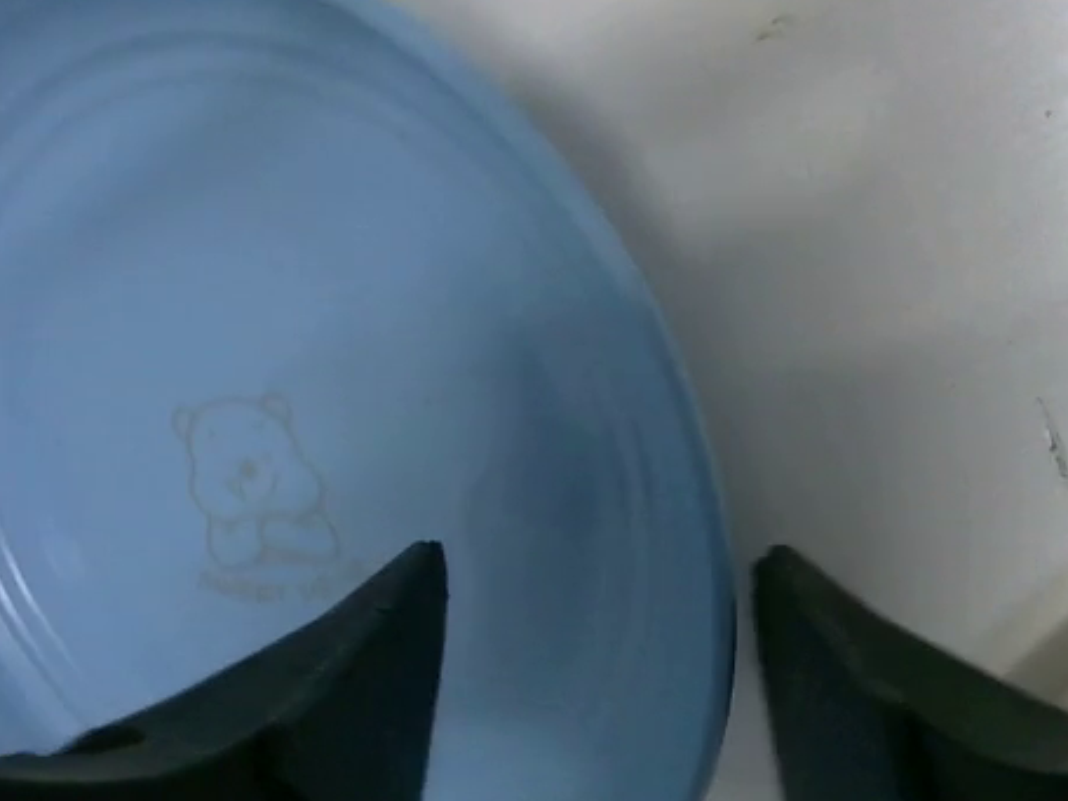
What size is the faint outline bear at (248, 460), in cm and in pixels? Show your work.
True size ~ 3.1 cm
Endpoints: (232, 398), (276, 561)
Size in the image = sqrt((276 - 232)**2 + (561 - 398)**2) = 169 px
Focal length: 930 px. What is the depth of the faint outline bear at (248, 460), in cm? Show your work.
Depth = focal length * true size / size in the image = 930 * 3.1 / 169 = 17.1 cm
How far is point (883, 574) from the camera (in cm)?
14.7
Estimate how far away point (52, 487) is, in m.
0.184
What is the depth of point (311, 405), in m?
0.159
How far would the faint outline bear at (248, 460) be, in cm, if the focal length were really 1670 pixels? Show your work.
Depth = focal length * true size / size in the image = 1670 * 3.1 / 169 = 30.6 cm
